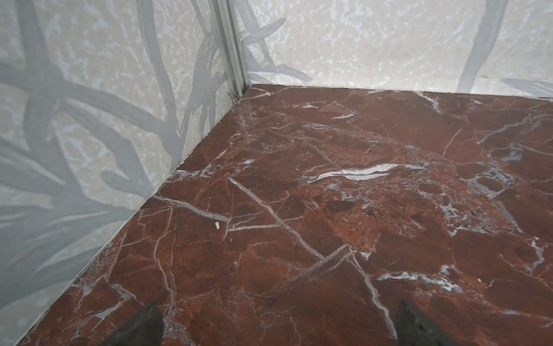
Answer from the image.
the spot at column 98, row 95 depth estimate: 11 inches
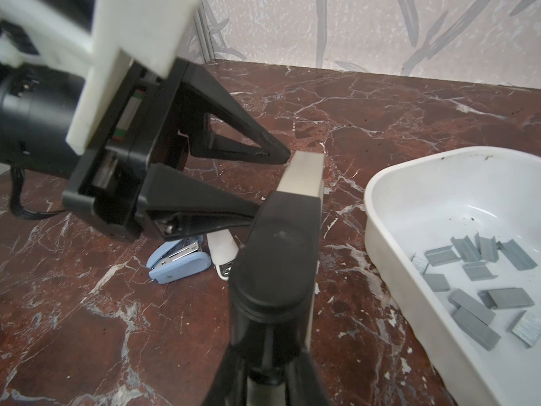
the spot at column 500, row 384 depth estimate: 6 inches
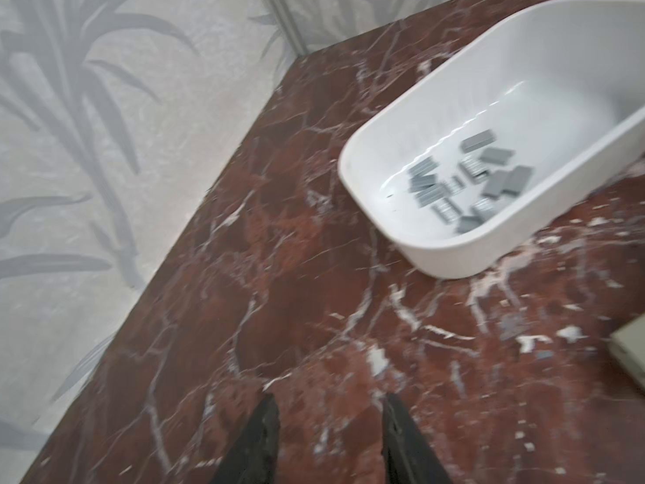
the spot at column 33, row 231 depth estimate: 15 inches
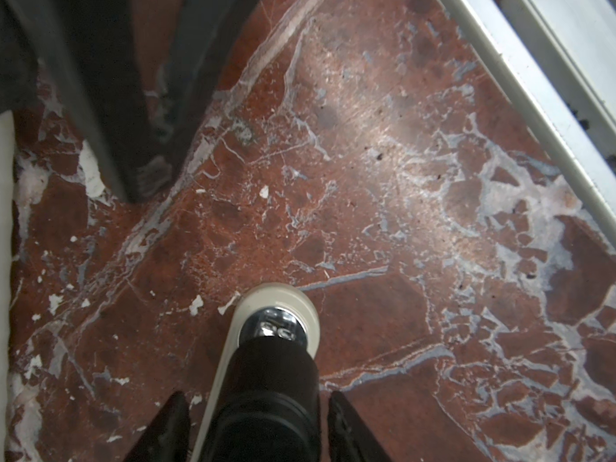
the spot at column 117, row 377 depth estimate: 5 inches
